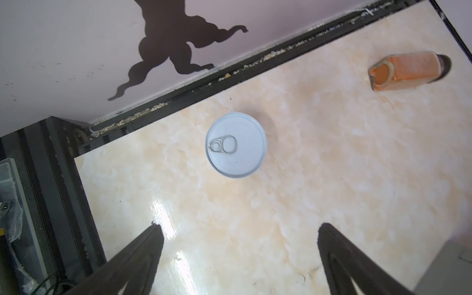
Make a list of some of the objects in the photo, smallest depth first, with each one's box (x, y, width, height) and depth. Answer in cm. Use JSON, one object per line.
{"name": "silver tin can", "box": [205, 113, 62, 65], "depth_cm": 19.8}
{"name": "orange plastic bottle", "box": [369, 51, 82, 40], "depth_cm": 25.4}

